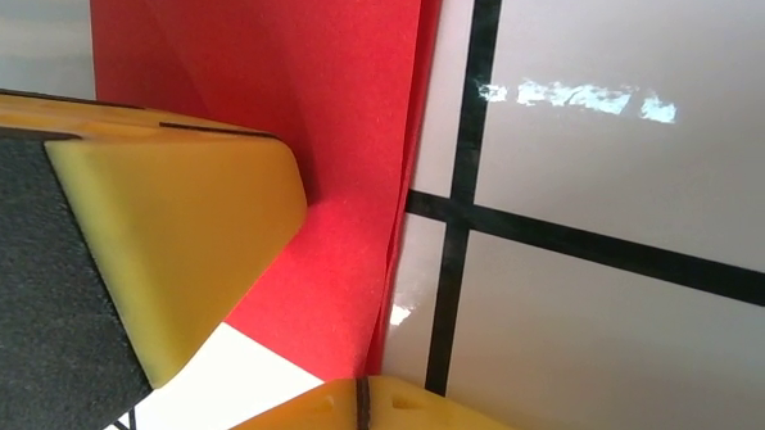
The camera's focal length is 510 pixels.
The left/right displacement of the red sheet at <267, 18> relative to the tool tip is 1.8 centimetres to the left.
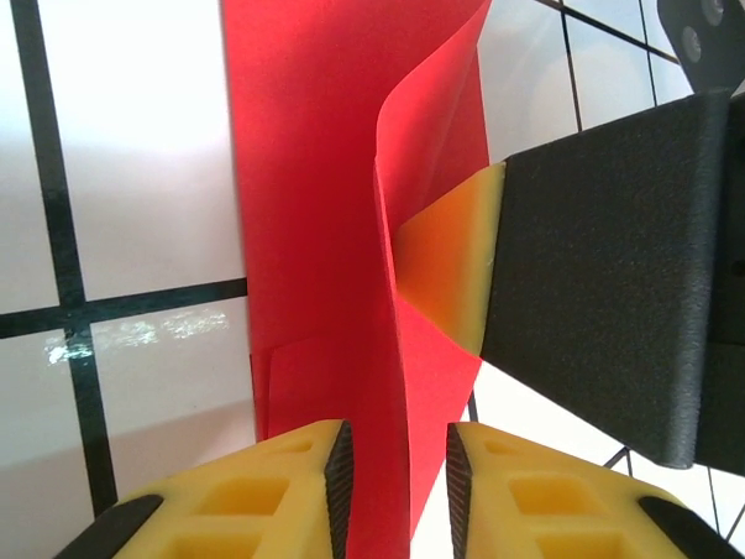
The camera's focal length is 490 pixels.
The left/right displacement of the red sheet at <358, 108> relative to the tool tip is 1.1 centimetres to the left.
